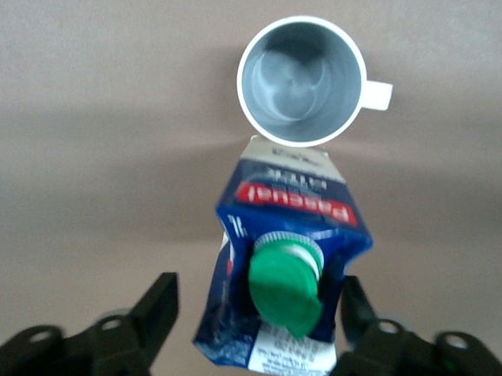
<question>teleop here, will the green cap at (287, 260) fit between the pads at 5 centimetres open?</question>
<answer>yes</answer>
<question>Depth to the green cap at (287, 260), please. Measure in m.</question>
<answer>around 0.127 metres</answer>
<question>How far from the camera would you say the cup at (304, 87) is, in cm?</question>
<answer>around 30.5 centimetres</answer>
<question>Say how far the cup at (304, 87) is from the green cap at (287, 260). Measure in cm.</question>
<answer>around 21.0 centimetres</answer>
